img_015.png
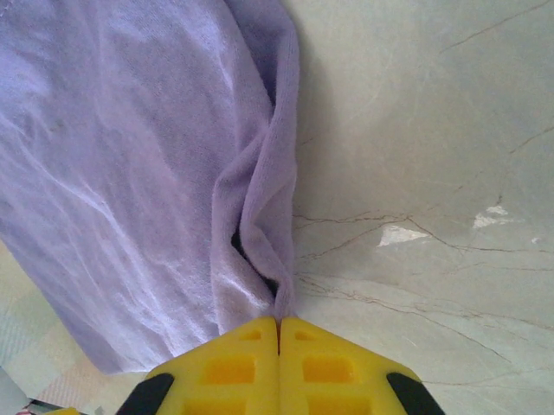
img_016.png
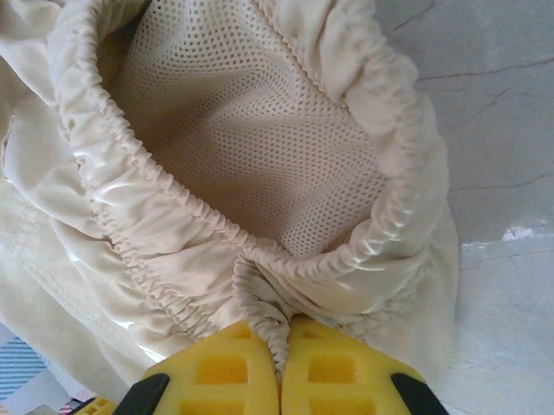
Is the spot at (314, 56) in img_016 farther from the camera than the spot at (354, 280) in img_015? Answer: No
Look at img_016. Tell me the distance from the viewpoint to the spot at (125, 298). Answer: 12.2 centimeters
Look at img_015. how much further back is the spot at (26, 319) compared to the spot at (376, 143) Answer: 24.8 centimeters
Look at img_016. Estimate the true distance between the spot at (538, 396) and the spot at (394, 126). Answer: 9.7 centimeters
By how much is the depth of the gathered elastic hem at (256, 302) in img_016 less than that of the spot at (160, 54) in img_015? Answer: 2.6 centimeters
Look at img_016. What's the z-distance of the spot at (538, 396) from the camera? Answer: 10.2 centimeters
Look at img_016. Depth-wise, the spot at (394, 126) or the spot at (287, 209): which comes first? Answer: The spot at (394, 126)
